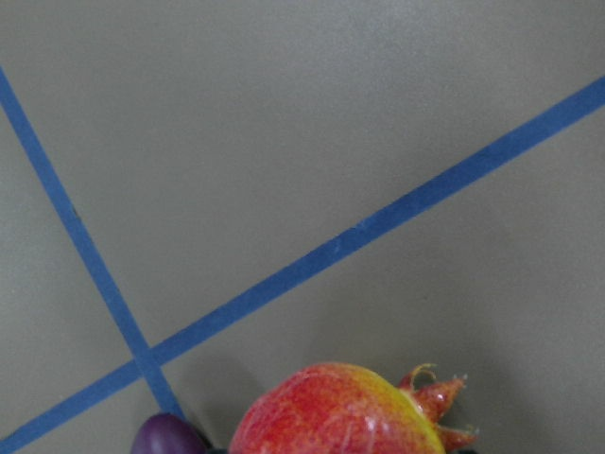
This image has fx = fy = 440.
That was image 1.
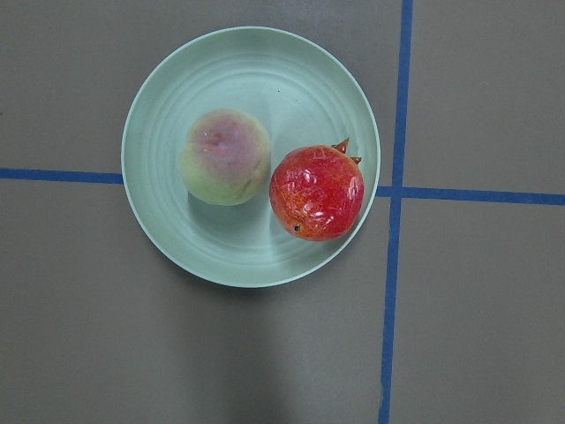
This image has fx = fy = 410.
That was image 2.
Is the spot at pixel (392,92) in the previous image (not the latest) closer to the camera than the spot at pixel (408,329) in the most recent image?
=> yes
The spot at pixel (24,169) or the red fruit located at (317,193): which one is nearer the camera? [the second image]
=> red fruit located at (317,193)
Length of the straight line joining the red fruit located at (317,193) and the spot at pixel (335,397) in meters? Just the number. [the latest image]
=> 0.217
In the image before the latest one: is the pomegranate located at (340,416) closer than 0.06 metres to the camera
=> no
